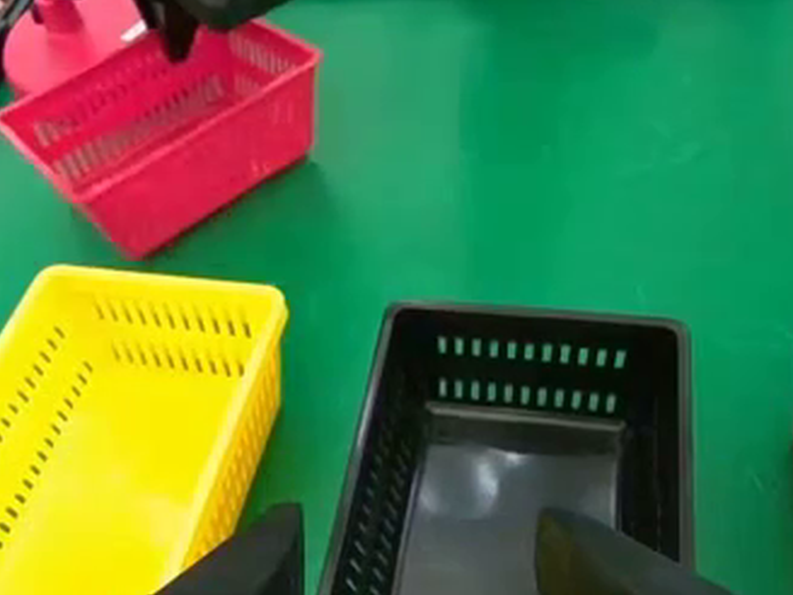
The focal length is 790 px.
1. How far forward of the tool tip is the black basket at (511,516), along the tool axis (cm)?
17.8 cm.
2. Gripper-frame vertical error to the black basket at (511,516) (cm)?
Down 8.7 cm.
